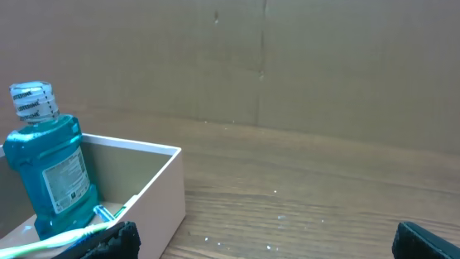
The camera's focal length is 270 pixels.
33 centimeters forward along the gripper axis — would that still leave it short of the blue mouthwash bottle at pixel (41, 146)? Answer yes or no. no
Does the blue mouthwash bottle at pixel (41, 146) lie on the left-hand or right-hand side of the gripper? left
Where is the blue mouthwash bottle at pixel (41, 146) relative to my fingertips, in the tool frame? 21.6 centimeters to the left / 4.4 centimeters down / 15.9 centimeters forward
